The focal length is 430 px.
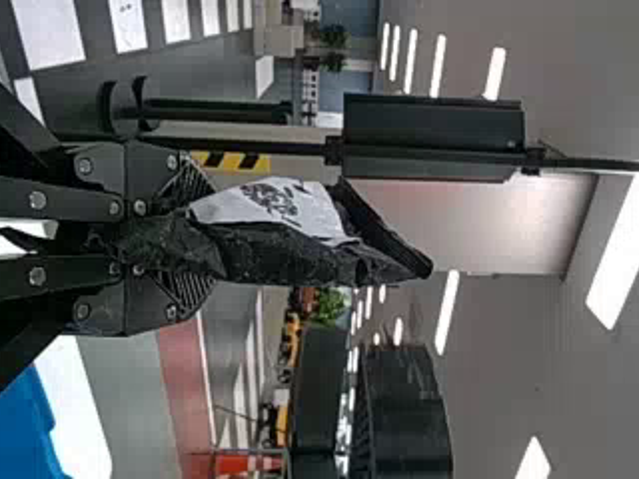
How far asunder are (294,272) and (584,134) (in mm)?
2895

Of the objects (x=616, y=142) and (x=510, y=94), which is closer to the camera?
(x=616, y=142)

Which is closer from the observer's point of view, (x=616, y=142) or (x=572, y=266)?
(x=616, y=142)

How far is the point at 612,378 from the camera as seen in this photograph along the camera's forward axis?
2.187 metres

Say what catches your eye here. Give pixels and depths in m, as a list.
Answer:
- packet [286,250]: 0.271 m

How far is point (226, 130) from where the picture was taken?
2.756m

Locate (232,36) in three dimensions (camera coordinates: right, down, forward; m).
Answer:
(-0.941, -2.230, 4.820)

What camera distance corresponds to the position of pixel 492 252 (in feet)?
8.544

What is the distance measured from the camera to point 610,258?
7.306ft

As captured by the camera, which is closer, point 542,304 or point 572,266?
point 572,266

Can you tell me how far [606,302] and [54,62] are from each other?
2.890m

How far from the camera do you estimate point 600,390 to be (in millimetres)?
2270

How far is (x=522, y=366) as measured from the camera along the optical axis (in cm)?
322.3

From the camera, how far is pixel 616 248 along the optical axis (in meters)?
2.181

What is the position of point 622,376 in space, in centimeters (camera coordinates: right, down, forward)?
(158.1, 71.8, 210.7)

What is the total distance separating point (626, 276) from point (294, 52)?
5.958 meters

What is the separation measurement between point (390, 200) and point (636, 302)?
1.381m

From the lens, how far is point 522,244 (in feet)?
8.440
